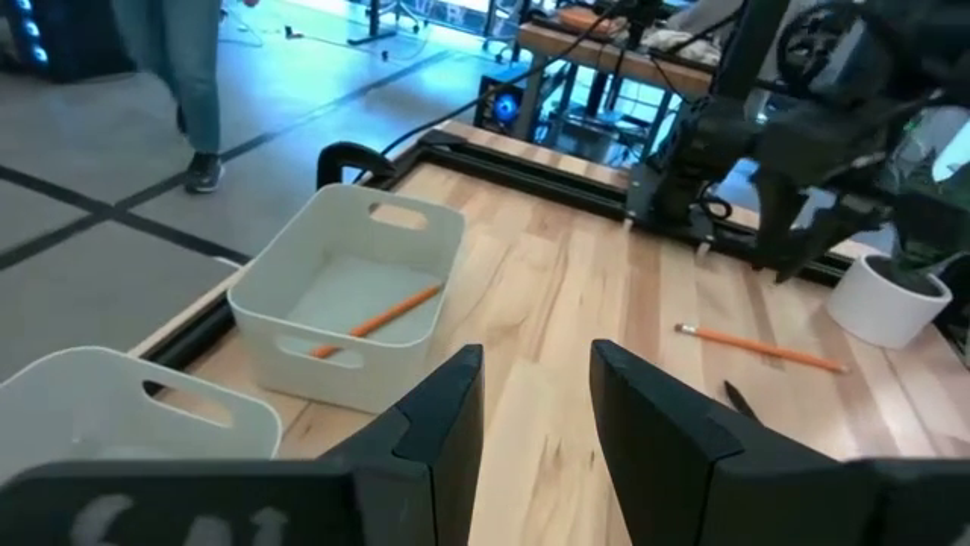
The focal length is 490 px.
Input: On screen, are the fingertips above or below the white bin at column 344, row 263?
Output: Below
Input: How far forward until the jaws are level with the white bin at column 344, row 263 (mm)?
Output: About 375 mm
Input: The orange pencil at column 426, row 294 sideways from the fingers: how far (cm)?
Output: Left: 7.2 cm
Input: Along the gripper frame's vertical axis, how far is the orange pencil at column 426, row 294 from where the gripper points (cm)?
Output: Down: 12.1 cm
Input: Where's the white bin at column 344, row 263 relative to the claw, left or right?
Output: Left
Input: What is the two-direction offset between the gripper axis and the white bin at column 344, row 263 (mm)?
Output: Left: 158 mm, down: 100 mm
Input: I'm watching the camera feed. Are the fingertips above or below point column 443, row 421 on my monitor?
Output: Above
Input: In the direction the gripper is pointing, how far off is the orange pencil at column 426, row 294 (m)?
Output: About 0.342 m
